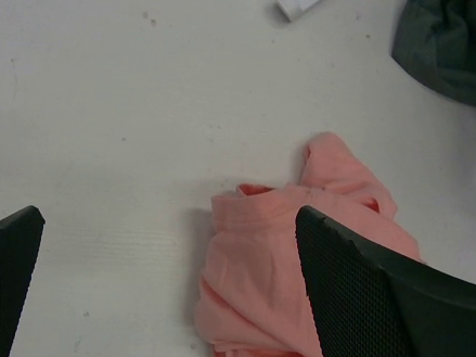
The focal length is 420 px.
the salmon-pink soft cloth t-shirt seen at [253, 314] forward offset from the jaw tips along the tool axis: 0.040 m
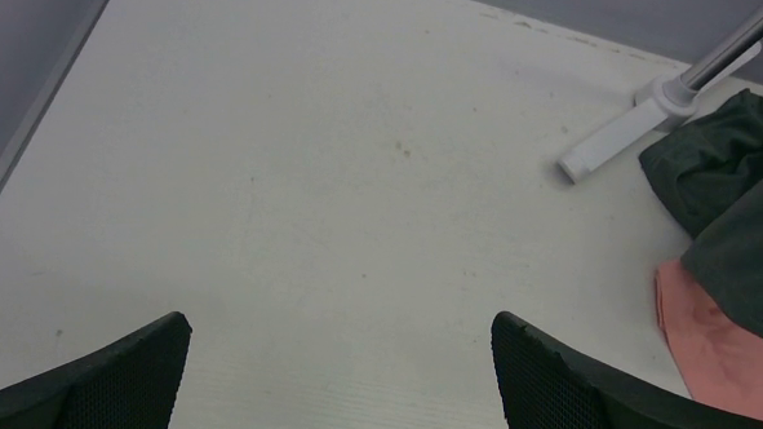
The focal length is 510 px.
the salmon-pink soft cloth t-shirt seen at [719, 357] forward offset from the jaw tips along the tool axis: 0.142 m
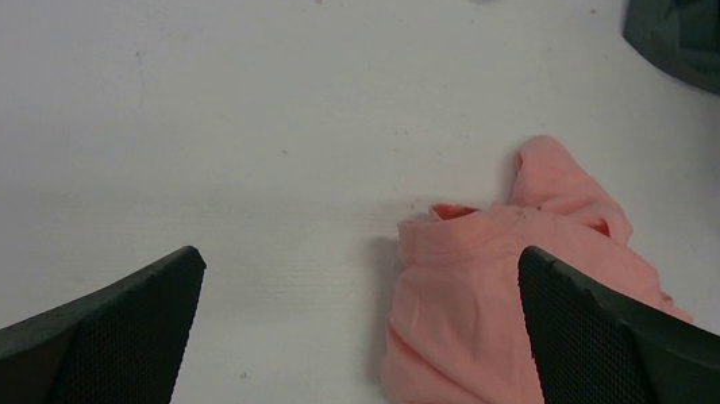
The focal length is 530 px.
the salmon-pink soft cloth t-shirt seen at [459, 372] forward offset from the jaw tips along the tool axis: 0.041 m
